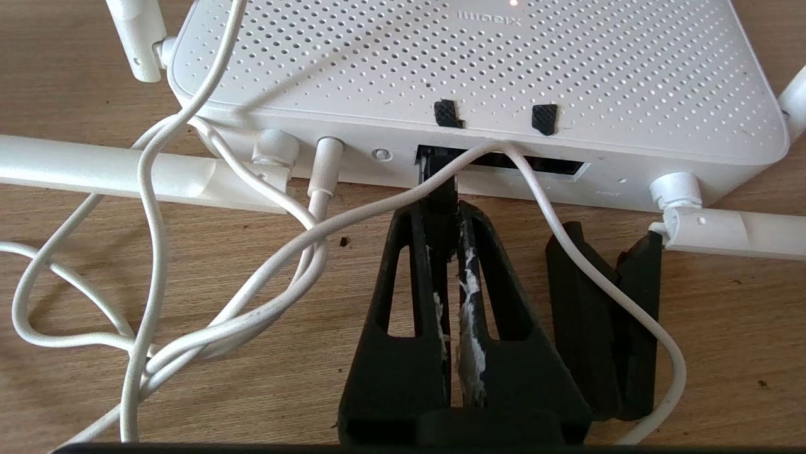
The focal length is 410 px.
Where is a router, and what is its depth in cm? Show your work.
Location: (345, 68)
Edge pixels: (204, 105), (779, 105)
Span in pixels = 779 - 204 = 575 px
Physical span ≈ 21.1 cm
Depth = focal length * physical span / span in pixels = 410 * 21.1 / 575 = 15.0 cm
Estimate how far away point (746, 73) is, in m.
0.160
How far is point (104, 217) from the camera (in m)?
0.151
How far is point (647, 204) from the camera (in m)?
0.168
